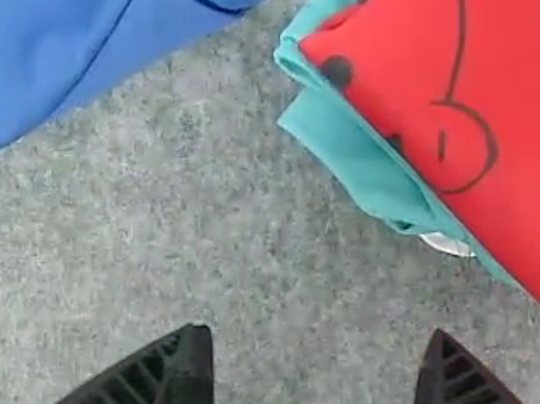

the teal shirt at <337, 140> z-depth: 22 centimeters
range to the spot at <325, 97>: 22 centimeters
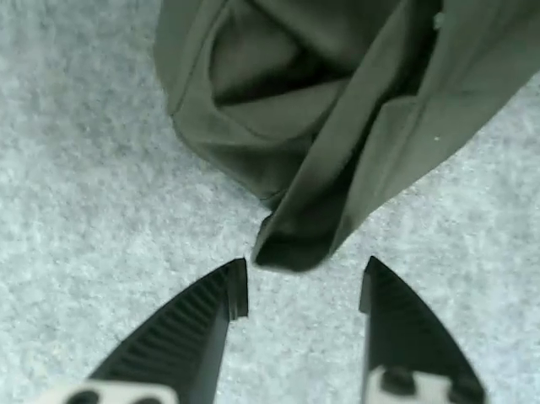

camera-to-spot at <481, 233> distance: 17 centimeters
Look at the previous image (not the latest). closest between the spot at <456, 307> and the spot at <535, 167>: the spot at <535, 167>
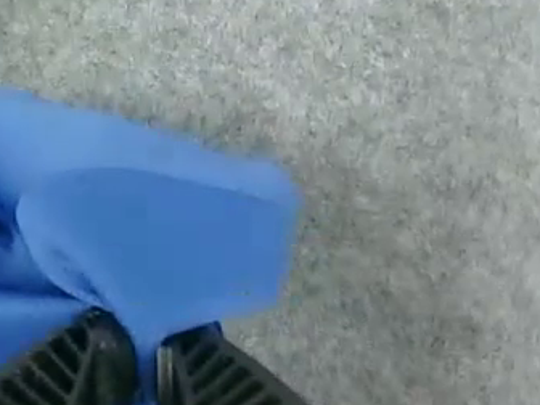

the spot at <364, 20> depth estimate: 29 centimeters
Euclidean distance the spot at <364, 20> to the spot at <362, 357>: 13 centimeters
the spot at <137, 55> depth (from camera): 26 centimeters
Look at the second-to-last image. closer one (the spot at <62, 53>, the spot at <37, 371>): the spot at <62, 53>
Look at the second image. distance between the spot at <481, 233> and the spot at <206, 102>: 13 centimeters
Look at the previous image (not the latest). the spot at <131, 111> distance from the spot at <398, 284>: 12 centimeters
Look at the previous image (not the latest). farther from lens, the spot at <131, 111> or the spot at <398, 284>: the spot at <131, 111>
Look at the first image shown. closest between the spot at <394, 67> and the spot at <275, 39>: the spot at <394, 67>
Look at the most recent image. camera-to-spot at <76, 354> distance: 11 centimeters
